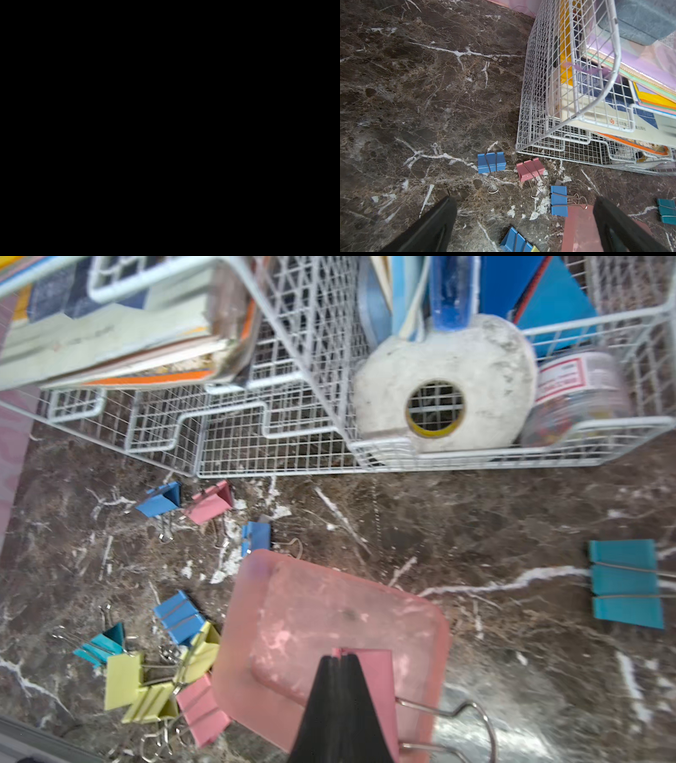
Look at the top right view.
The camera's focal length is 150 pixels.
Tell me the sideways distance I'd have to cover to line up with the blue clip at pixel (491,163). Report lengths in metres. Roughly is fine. Left 0.06 metres.
